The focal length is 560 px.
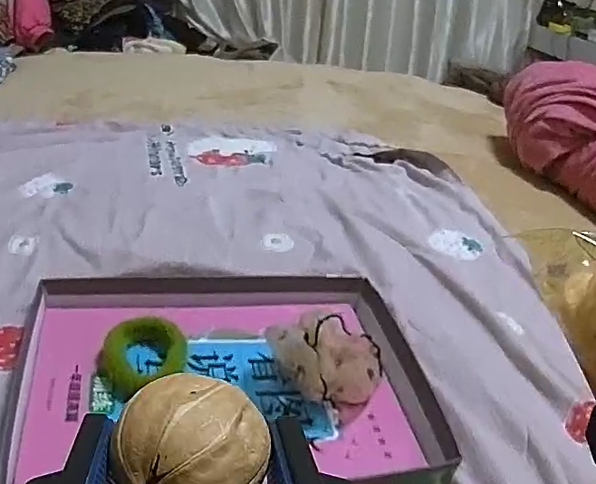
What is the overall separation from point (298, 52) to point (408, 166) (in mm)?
1982

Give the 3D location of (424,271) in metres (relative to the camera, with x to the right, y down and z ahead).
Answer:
(0.140, 0.031, 0.607)

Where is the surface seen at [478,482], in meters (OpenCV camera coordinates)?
(0.136, 0.168, 0.363)

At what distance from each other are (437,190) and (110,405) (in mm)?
590

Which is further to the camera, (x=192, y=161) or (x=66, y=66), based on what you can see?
(x=66, y=66)

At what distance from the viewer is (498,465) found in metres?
0.38

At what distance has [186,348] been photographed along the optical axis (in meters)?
0.42

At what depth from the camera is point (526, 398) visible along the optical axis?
1.476 feet

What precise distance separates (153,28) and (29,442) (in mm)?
1874

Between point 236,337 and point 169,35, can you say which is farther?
point 169,35

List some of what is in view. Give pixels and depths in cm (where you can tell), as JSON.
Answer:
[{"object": "pouch", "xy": [328, 363], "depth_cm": 40.2}, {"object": "green ring", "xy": [146, 346]}, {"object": "walnut", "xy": [189, 449], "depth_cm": 9.7}]

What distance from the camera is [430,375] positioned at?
461mm

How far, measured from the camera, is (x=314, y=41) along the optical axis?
266.4 cm

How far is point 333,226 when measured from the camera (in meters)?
0.66

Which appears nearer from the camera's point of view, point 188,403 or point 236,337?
point 188,403

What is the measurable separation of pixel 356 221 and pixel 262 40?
1.94 meters

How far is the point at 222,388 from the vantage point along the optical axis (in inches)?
4.38

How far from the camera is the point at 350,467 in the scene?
36.5 centimetres
